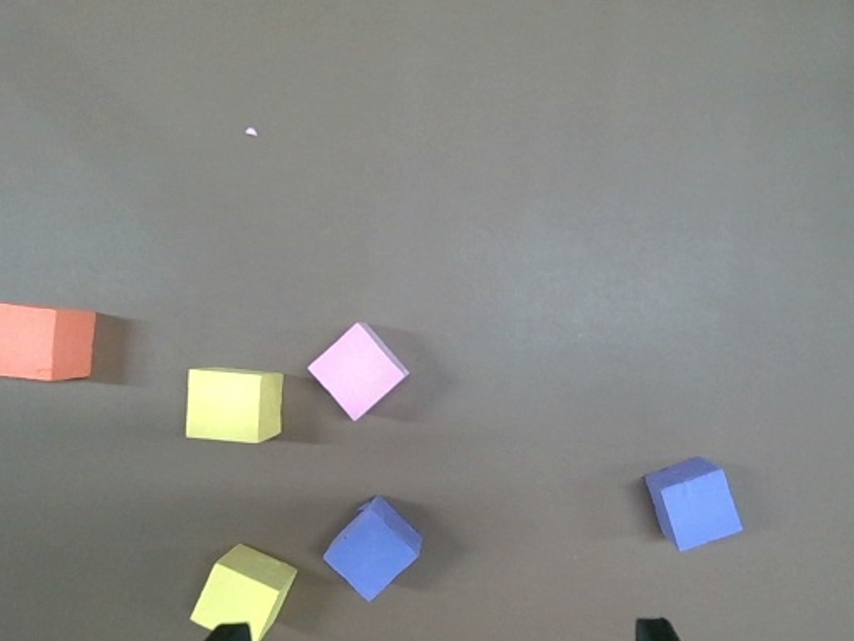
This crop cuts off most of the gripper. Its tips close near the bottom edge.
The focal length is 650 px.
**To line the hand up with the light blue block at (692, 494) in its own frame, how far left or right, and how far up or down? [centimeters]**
Right by 19.1 centimeters, down by 7.5 centimeters

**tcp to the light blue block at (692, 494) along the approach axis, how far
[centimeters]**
39.1 centimeters

